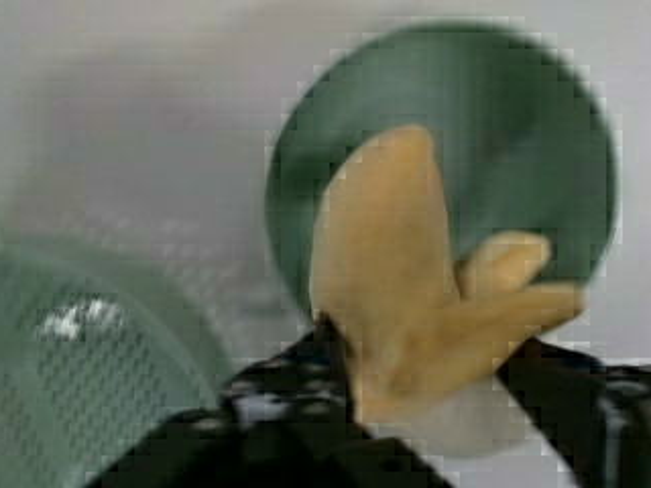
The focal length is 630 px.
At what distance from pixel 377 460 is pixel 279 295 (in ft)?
0.623

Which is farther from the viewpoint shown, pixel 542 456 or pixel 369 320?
pixel 542 456

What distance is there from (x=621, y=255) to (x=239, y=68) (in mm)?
195

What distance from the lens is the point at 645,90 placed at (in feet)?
1.000

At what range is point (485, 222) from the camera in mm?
287

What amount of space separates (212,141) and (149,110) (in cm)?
3.3

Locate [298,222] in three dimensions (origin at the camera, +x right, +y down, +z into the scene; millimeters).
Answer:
(-12, -10, 281)

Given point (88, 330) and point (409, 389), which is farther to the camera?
point (88, 330)

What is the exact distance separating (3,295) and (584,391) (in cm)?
23.2

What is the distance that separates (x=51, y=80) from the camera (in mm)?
291

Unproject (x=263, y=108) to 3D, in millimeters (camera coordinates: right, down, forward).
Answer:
(-29, -64, 293)

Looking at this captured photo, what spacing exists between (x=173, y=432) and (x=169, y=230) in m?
0.185

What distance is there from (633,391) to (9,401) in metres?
0.246

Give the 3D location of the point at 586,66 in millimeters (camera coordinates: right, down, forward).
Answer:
(124, -85, 305)

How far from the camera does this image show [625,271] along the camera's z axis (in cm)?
28.6

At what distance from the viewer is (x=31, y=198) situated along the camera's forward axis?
27.8 centimetres

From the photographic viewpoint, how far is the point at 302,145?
11.38 inches

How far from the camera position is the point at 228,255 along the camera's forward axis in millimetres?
277

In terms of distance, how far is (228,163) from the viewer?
287 mm

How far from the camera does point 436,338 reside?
6.13 inches
